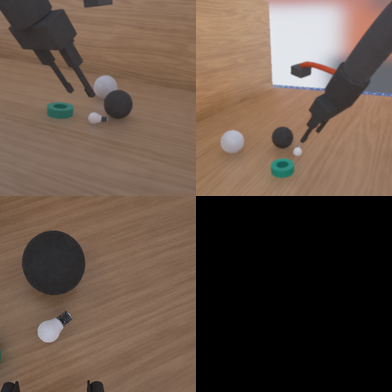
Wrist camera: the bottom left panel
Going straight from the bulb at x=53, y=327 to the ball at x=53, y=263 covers 0.069 meters.
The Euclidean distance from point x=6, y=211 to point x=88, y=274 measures 0.132 meters.
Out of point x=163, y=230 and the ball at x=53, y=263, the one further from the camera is point x=163, y=230.
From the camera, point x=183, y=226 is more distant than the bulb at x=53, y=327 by 0.101 meters.
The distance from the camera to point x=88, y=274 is 0.254 meters.
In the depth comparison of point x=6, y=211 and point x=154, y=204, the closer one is point x=6, y=211.
